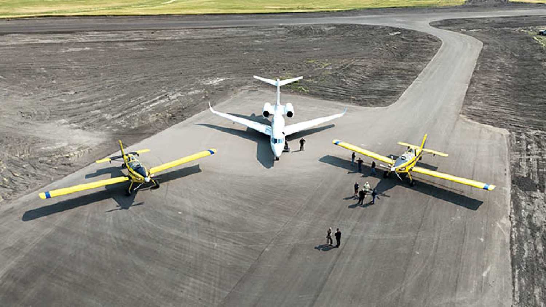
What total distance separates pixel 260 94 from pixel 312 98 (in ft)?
24.4

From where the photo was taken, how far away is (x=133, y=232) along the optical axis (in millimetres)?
23812

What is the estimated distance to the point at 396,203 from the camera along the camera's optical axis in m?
26.7

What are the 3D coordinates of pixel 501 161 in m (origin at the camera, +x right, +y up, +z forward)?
(20.61, -0.71, 32.31)

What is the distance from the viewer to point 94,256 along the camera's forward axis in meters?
22.0

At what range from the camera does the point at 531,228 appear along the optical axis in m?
23.9

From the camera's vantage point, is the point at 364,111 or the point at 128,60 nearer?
the point at 364,111

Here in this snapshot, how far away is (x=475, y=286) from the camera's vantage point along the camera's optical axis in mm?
19766

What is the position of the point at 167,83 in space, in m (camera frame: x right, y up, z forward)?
(-15.04, 9.97, 50.94)

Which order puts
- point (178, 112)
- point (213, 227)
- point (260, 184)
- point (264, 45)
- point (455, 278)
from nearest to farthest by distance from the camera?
point (455, 278), point (213, 227), point (260, 184), point (178, 112), point (264, 45)

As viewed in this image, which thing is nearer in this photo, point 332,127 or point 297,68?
point 332,127

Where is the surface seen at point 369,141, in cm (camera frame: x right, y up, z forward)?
(981, 124, 3650)

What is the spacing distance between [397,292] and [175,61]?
2043 inches

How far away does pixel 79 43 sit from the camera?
66.6 meters

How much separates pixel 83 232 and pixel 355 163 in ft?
72.4

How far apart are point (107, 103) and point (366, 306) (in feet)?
127

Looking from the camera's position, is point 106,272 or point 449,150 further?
point 449,150

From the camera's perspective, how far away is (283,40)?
244ft

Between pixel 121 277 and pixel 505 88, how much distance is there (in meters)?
53.2

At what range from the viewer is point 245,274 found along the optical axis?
20672mm

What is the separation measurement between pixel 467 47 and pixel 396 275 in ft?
216

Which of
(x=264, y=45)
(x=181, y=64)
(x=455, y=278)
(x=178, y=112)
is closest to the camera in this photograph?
(x=455, y=278)

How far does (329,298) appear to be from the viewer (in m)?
19.2
